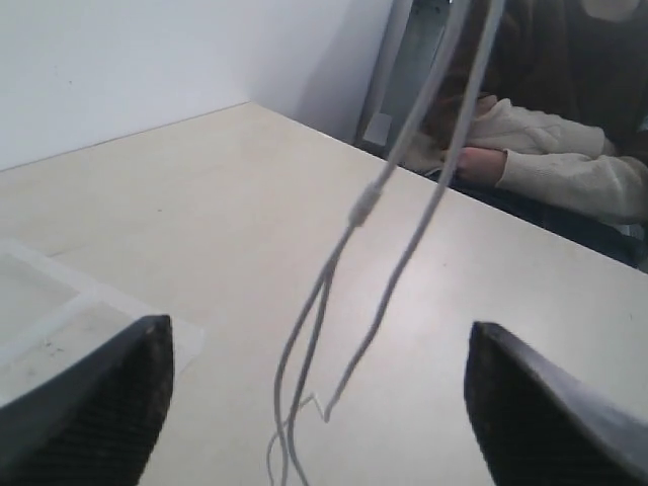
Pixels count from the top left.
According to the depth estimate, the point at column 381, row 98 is 1.24 meters from the camera.
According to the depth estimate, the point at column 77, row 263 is 0.41 meters from the camera.
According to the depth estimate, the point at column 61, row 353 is 0.33 meters from the camera.
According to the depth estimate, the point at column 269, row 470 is 0.30 meters from the camera.
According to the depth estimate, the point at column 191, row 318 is 0.39 meters from the camera.
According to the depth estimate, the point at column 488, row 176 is 0.84 meters from the camera.
